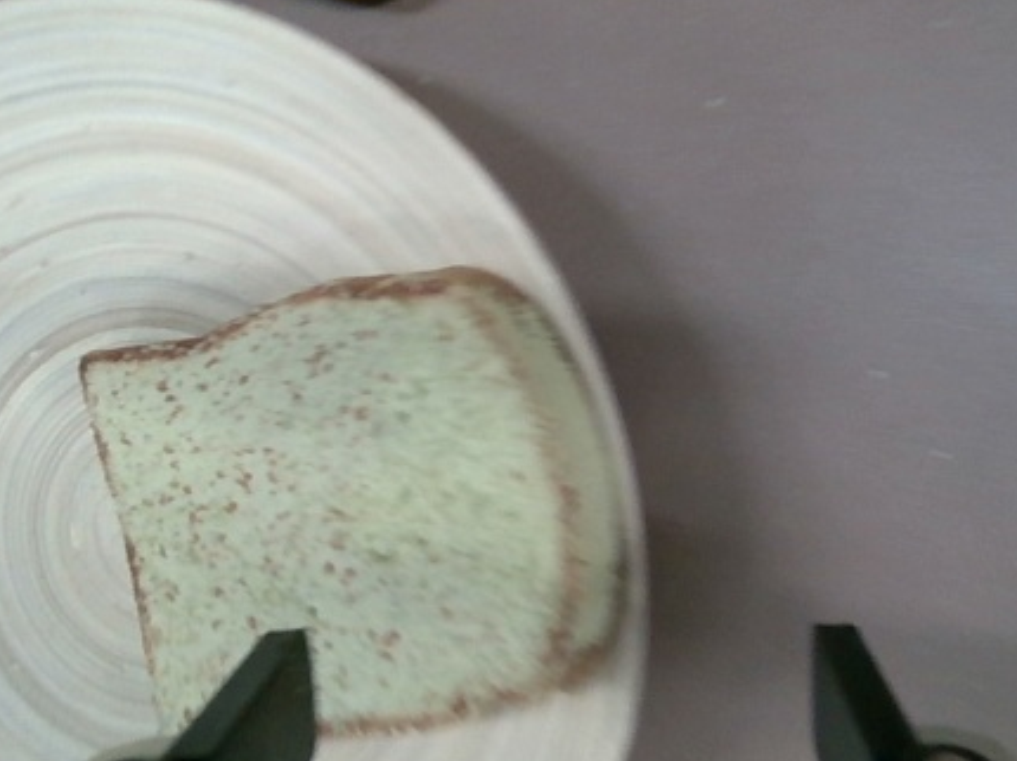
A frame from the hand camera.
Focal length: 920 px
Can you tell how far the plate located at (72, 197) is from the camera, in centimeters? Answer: 24.5 cm
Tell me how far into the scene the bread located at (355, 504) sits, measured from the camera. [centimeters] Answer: 20.6 cm
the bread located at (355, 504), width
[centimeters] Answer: 11.8 cm
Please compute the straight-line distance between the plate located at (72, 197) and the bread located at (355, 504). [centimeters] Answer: 12.2 cm
